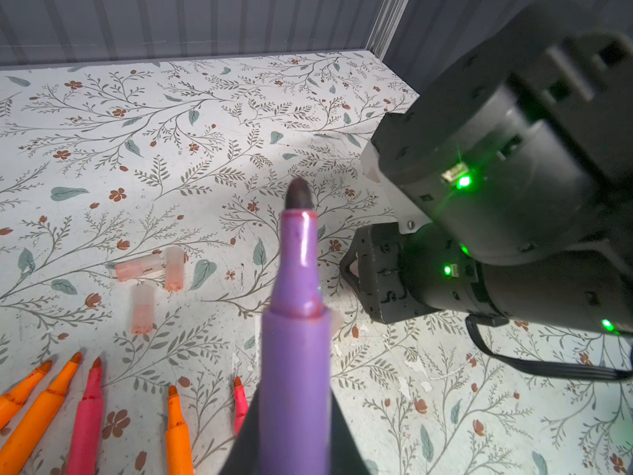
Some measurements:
**Question:** Tell me the distance from the camera to the spot at pixel 129,61.
Options: 1.367m | 0.213m | 0.735m | 0.396m
**Answer:** 0.396m

**Question:** Give me the range from the camera to the spot at pixel 154,411.
Options: 0.185m | 0.112m
**Answer:** 0.185m

**Question:** Need depth of the spot at pixel 589,73 from the camera.
Options: 0.116m | 0.049m | 0.031m | 0.075m
**Answer:** 0.075m

**Question:** Which is nearest the camera out of the spot at pixel 370,451 and the spot at pixel 48,64?
Options: the spot at pixel 48,64 | the spot at pixel 370,451
**Answer:** the spot at pixel 370,451

**Question:** distance camera the spot at pixel 33,360
Options: 0.088m | 0.176m
**Answer:** 0.176m

**Question:** I'd like the distance from the camera to the spot at pixel 328,240.
Options: 0.221m | 0.317m | 0.153m
**Answer:** 0.317m

**Question:** How far do you reckon the spot at pixel 589,73 is from the spot at pixel 48,64?
Options: 0.554m | 1.047m
**Answer:** 0.554m

